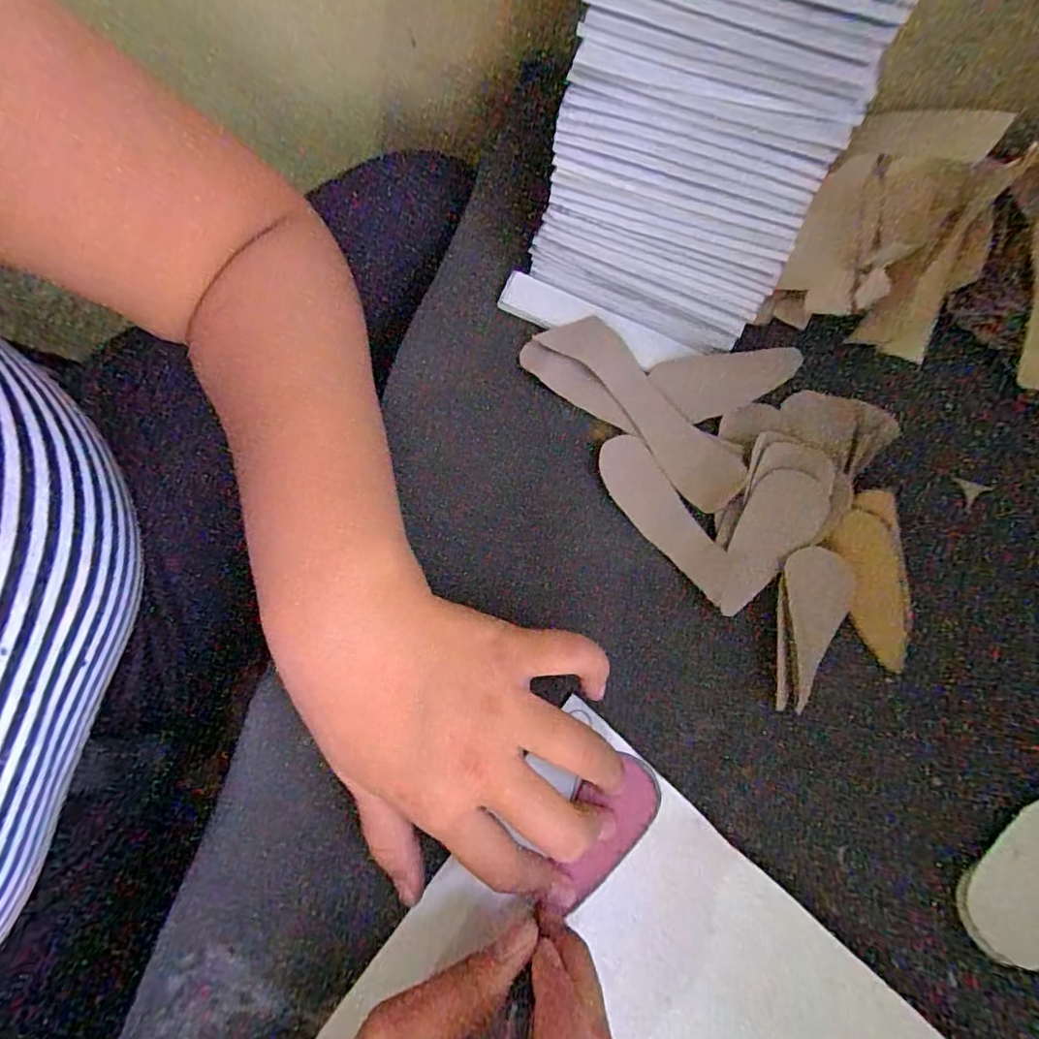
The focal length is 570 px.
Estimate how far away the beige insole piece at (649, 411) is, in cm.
27.3
